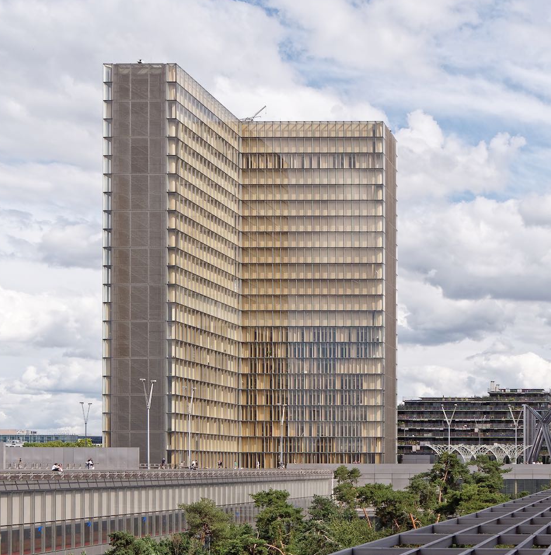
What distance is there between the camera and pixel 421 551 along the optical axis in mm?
23357

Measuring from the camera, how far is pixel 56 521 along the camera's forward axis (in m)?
75.7

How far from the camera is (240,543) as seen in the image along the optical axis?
255 ft

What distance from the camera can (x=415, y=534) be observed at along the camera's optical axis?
29244 mm

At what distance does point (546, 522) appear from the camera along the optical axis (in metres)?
33.5

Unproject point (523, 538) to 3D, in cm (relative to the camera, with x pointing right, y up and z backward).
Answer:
(640, -672, -2777)

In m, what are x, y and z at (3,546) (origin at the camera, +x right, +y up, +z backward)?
(-17.06, -16.85, -67.07)

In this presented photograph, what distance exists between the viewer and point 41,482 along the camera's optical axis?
242 ft

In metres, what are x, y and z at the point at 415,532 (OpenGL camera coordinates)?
(3.87, -7.06, -29.82)

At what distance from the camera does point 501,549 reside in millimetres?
24099

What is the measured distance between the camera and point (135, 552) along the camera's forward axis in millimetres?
62753

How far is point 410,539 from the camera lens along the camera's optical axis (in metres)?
28.2
